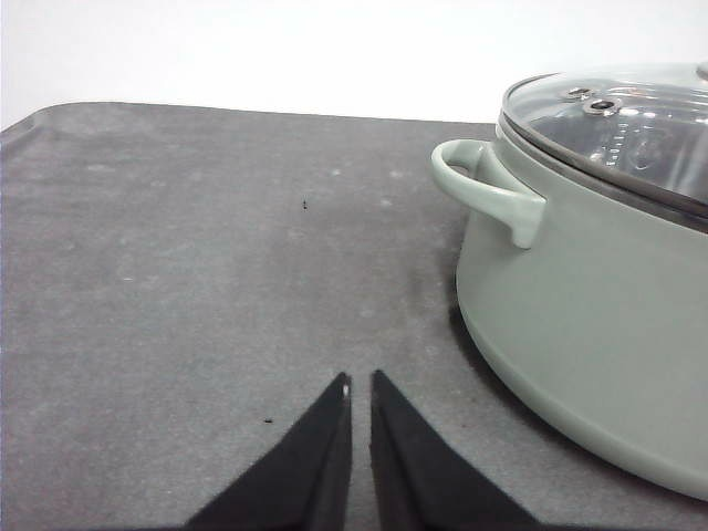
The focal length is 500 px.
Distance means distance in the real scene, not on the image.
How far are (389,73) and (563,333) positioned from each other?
0.548m

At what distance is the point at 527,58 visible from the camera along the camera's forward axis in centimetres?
68.4

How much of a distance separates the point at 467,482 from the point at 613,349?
0.496 ft

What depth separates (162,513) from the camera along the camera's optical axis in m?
0.213

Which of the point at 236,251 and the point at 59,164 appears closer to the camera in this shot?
the point at 236,251

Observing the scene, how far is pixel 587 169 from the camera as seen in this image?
20.1 cm

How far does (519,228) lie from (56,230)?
0.354 metres

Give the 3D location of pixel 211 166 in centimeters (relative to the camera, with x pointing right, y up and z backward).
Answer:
(-16.3, 10.3, -52.6)

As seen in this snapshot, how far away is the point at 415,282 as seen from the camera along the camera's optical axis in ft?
1.220

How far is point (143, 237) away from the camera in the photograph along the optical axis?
397 mm

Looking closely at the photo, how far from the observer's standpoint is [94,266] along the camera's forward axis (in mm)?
360

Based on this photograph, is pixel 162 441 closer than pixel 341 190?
Yes

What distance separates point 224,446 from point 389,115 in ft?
1.868

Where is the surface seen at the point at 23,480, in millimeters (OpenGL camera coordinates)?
(-151, -95, -220)

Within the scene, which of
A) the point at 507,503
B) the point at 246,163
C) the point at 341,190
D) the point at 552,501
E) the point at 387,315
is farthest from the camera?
the point at 246,163

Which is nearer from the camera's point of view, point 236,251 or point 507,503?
point 507,503

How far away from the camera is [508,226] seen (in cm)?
23.2

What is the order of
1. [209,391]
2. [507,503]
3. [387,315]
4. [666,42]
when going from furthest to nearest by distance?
1. [666,42]
2. [387,315]
3. [209,391]
4. [507,503]

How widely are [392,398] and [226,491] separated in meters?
0.042

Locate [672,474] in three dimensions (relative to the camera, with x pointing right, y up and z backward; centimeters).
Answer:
(12.8, -8.9, -21.3)

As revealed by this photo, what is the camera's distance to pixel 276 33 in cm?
64.9

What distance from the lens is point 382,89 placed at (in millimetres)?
696

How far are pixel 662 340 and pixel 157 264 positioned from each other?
31.9 centimetres
